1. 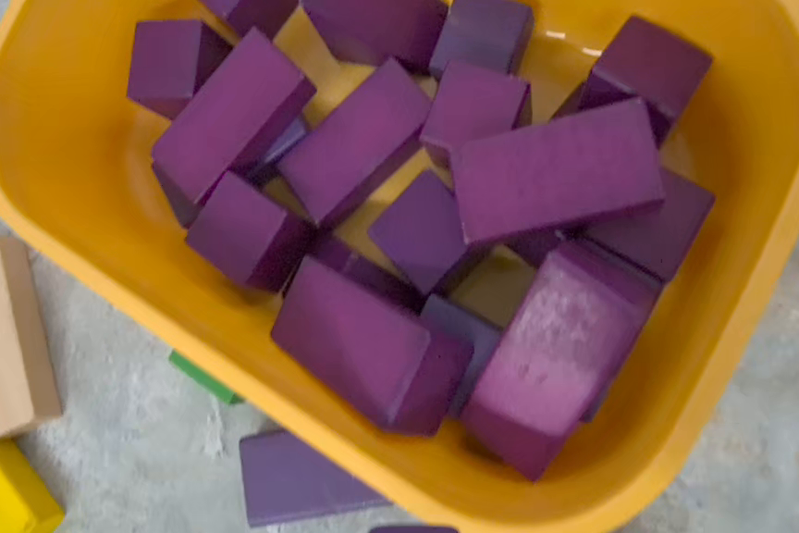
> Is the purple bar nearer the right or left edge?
right
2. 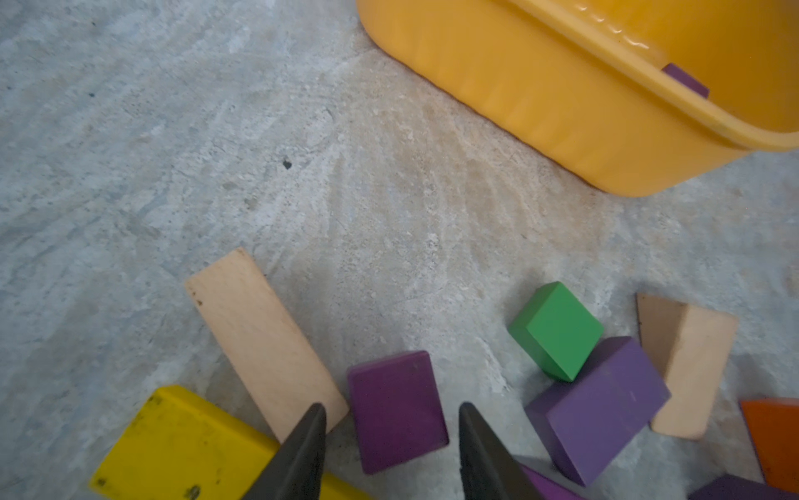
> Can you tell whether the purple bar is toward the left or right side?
right
